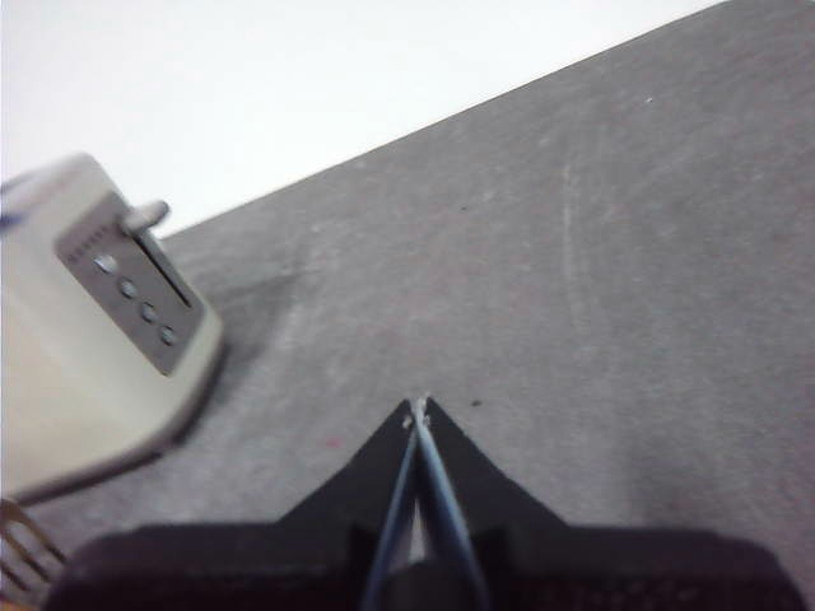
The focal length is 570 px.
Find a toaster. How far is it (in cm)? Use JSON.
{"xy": [78, 344], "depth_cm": 34.0}
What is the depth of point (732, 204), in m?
0.35
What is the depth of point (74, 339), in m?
0.34
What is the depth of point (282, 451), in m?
0.35
